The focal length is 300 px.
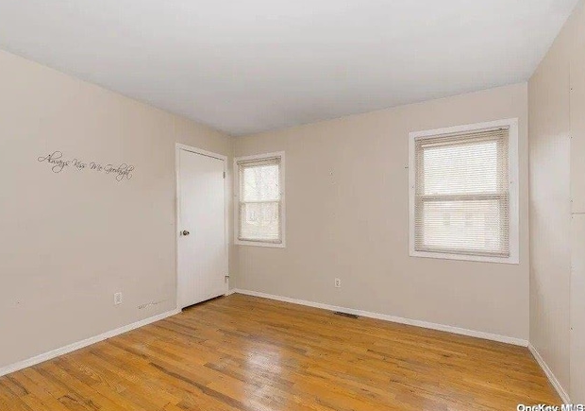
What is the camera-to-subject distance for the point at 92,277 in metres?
2.92

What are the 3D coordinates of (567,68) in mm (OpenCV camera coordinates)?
(1798, -895, 1971)

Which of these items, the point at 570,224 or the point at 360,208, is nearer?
the point at 570,224

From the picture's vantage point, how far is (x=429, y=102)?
10.9 feet

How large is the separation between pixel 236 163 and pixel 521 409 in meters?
4.16

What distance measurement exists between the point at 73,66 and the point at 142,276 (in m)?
2.18

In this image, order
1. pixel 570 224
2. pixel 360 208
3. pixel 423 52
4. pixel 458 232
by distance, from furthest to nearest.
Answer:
pixel 360 208 → pixel 458 232 → pixel 423 52 → pixel 570 224

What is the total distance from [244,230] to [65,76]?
2.87 metres

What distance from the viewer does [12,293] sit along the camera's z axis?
2.36 m

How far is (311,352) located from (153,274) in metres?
2.04

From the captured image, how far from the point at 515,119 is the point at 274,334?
3.20 m

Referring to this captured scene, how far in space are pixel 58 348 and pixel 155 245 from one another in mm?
1274

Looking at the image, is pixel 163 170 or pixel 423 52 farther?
pixel 163 170

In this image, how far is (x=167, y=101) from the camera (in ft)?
11.1

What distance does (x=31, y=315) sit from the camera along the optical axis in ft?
8.09

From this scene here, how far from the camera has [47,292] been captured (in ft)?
8.45

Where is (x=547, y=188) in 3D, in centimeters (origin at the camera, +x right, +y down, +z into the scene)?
(197, -13, 233)

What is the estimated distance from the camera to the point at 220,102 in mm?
3385

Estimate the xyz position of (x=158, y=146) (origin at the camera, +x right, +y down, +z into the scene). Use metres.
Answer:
(-1.62, -0.70, 3.59)

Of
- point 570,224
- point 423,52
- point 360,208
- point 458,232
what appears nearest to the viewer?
point 570,224

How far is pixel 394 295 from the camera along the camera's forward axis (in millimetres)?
3509

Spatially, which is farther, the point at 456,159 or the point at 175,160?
the point at 175,160

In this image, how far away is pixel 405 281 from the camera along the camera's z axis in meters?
3.45
